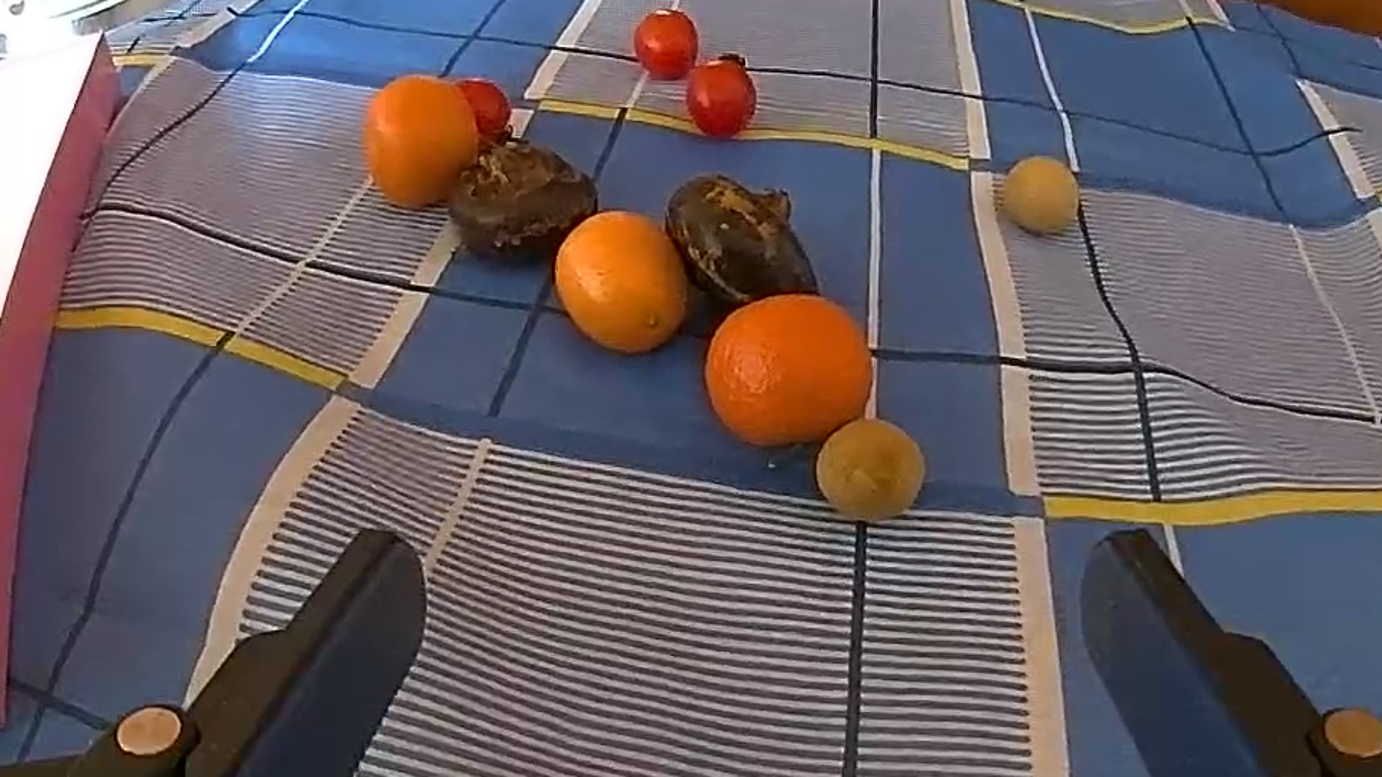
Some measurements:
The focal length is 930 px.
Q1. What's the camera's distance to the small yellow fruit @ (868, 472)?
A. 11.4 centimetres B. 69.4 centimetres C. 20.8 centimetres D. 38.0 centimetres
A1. C

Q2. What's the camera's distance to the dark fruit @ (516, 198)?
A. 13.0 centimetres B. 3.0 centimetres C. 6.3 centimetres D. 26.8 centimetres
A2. D

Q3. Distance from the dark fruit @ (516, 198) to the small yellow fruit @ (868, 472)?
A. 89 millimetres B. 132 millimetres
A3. B

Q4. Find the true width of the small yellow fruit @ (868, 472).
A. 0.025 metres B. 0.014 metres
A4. A

